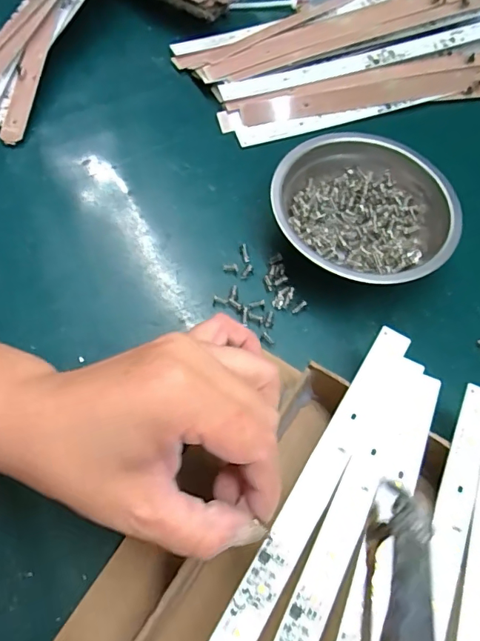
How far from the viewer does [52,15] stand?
392mm

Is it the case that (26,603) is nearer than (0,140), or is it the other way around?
(26,603)

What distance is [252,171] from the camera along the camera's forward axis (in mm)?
373

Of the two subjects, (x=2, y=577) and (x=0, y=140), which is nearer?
(x=2, y=577)

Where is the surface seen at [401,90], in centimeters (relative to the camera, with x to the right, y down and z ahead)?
(14.4, -20.6, 41.2)

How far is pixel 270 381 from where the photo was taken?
0.21 metres

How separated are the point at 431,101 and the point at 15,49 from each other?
36.1cm

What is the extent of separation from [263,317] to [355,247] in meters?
0.09

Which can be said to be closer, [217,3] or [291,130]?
[291,130]

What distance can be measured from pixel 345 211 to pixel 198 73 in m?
0.19

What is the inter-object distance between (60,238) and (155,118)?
138mm

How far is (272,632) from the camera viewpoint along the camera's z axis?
7.96 inches

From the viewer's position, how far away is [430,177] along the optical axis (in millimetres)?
336

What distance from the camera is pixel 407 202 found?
13.64 inches

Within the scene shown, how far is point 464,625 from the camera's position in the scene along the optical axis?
0.681 feet

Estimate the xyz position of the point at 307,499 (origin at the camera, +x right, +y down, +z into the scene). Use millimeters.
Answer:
(34, 89, 229)

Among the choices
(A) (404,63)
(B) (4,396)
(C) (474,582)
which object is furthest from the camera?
(A) (404,63)

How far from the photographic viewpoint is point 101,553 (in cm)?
24.3

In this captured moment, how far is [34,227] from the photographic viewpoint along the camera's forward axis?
13.14 inches

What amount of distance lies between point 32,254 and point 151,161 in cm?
11.7

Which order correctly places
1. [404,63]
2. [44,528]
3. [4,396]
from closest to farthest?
[4,396]
[44,528]
[404,63]

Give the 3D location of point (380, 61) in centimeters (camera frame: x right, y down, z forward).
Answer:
(12.5, -23.0, 41.0)

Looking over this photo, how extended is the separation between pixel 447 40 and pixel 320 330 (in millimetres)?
311
